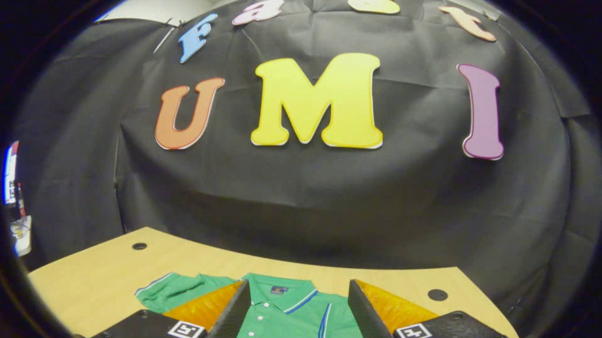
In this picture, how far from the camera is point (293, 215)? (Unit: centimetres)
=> Looks like 51.4 centimetres.
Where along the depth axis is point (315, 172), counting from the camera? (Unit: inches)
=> Around 19.8 inches.
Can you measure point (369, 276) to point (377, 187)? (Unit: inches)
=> roughly 10.3 inches
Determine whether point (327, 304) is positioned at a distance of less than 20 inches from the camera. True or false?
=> true
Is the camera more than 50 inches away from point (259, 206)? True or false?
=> false
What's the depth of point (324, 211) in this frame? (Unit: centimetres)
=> It's about 49.4 centimetres away.
